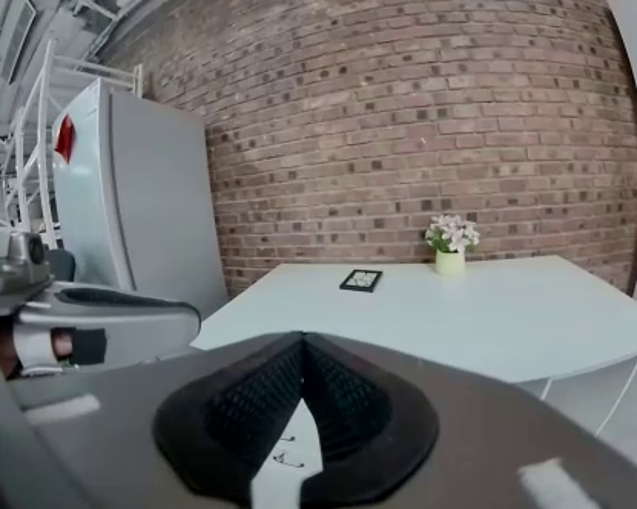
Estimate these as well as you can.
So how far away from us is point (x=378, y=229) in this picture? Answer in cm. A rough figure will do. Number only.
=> 91
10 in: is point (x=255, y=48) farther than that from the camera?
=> yep
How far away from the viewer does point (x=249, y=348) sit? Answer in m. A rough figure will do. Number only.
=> 0.09
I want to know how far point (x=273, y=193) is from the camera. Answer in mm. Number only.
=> 991
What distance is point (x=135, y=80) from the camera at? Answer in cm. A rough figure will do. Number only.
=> 92
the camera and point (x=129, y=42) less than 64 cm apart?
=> nope
